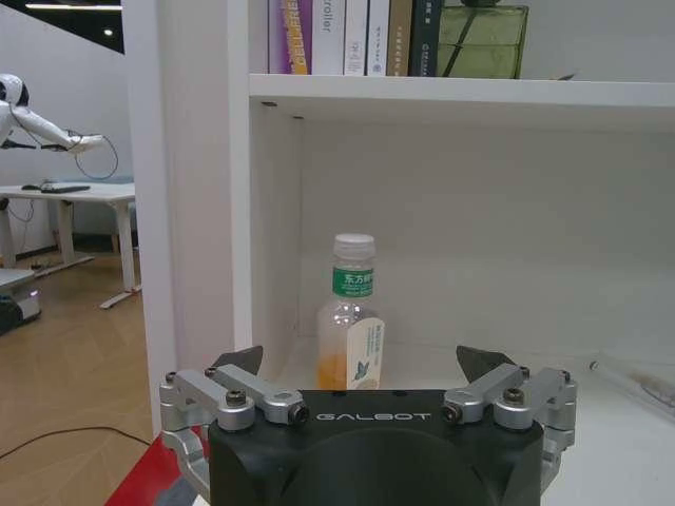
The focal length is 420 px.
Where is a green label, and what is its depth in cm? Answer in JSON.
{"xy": [350, 284], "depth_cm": 40.0}
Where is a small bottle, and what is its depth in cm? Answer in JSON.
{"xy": [350, 327], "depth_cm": 39.6}
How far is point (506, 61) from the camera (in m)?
0.426
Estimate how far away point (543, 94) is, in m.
0.327
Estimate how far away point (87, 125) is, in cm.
413.0
